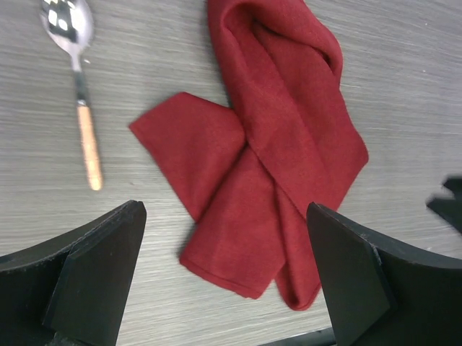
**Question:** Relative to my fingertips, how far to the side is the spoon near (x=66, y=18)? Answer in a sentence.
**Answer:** The lateral shift required before the jaws line up with the spoon near (x=66, y=18) is 12.5 cm left.

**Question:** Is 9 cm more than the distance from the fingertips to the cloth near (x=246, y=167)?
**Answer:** Nope.

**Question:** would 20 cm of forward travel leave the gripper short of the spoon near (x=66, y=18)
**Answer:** Nope.

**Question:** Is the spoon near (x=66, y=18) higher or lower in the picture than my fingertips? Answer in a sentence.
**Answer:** In the picture, the spoon near (x=66, y=18) appears higher than the fingertips.

